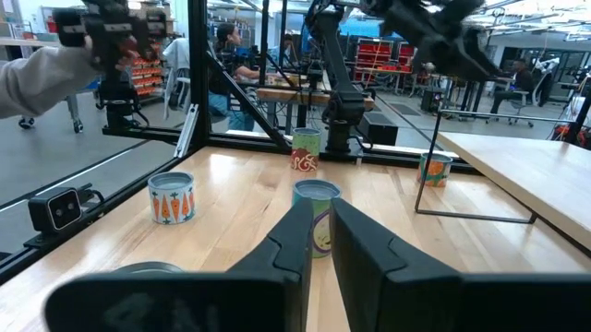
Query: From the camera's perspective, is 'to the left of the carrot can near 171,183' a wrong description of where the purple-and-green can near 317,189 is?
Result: Yes.
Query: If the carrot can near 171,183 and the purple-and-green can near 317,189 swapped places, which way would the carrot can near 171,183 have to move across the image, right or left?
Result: Right.
